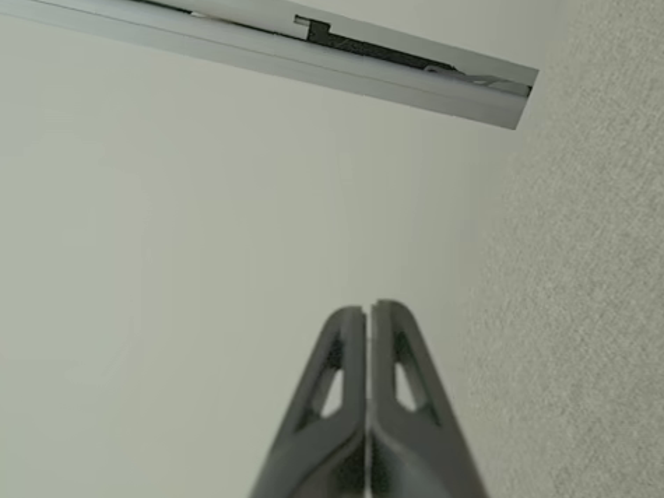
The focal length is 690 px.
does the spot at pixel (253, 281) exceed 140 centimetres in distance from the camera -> No.
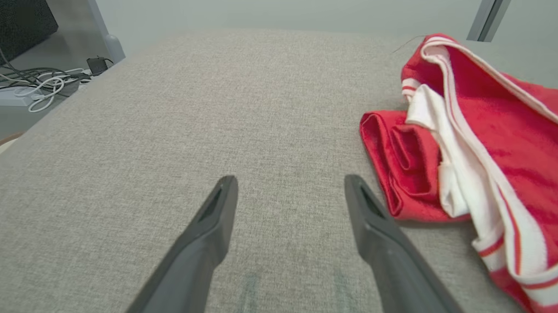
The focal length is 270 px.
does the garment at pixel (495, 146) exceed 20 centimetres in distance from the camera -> No.
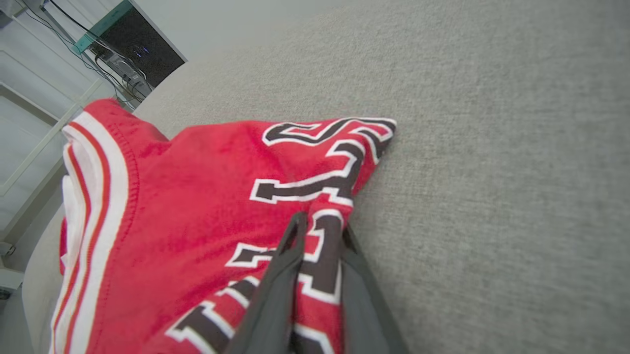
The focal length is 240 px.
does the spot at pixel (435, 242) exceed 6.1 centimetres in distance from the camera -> Yes.
